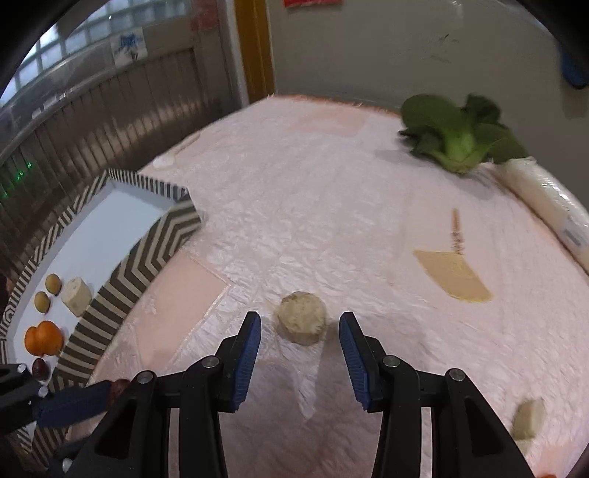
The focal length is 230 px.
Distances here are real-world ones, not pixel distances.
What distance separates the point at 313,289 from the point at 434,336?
86mm

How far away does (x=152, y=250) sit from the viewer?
0.143 m

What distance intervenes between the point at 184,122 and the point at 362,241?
530 millimetres

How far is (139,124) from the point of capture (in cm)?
33.2

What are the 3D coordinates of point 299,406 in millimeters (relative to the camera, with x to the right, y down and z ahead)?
(2, 77, 102)

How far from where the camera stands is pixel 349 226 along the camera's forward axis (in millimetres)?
174

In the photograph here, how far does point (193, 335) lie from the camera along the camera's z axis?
0.128 m

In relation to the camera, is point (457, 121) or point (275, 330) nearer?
point (275, 330)

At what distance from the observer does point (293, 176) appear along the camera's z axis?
21.8 centimetres

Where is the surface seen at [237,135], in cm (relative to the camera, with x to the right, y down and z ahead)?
(-9.0, -19.4, 30.2)

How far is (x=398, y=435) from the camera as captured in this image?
0.043 m

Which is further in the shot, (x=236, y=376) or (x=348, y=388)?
(x=348, y=388)

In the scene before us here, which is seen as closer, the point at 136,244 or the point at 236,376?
the point at 236,376

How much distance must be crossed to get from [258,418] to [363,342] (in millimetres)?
70

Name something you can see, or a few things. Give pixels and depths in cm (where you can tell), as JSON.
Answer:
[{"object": "wooden slatted wall", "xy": [92, 121]}, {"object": "wrapped white radish", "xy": [552, 210]}, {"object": "pale round chunk", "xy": [303, 322], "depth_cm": 11.5}, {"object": "green bok choy", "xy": [457, 142], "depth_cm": 19.0}]

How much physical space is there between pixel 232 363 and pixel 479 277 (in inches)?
7.25

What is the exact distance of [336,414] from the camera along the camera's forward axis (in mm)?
98

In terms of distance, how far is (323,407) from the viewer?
0.331ft
